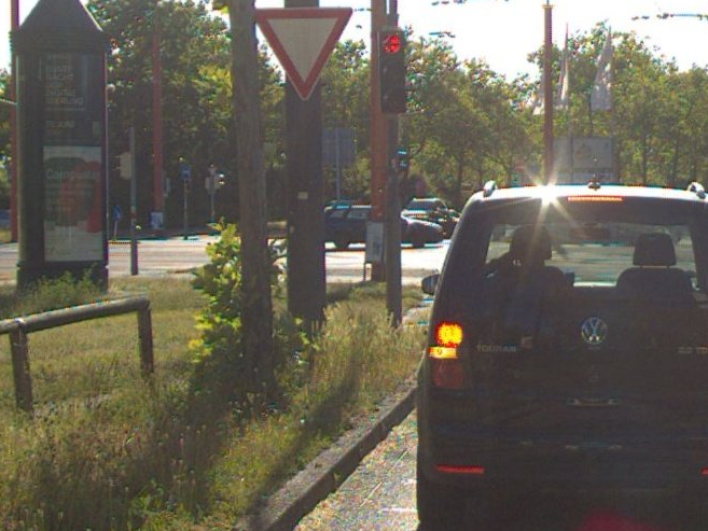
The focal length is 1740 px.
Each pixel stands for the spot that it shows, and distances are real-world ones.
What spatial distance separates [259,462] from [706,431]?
8.92ft

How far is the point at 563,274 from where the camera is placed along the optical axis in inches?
378

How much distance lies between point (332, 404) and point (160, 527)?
4595 millimetres

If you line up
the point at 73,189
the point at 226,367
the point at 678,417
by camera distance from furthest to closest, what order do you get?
the point at 73,189
the point at 226,367
the point at 678,417

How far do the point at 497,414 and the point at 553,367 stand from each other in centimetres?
50

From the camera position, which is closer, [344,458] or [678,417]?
[678,417]

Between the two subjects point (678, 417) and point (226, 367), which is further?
point (226, 367)

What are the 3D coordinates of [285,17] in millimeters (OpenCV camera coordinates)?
(-565, -1954, 14577)

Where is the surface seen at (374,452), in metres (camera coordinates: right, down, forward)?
(0.13, 1.11, 10.95)

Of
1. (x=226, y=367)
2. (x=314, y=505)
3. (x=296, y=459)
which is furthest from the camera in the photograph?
(x=226, y=367)

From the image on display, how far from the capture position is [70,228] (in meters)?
30.8

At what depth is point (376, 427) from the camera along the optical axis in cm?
1135

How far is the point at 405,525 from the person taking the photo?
8.53 metres

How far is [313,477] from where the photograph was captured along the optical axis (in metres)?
9.31

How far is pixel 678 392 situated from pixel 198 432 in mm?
2978

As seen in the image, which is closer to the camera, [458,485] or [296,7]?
[458,485]

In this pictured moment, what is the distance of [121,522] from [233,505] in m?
0.73

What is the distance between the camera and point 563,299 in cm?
961

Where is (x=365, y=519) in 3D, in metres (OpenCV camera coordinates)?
(0.06, 1.21, 8.79)

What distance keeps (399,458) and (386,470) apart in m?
0.54

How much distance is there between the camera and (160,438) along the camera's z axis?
9.55 m

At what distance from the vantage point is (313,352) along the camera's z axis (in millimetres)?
13185

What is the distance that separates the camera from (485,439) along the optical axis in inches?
315
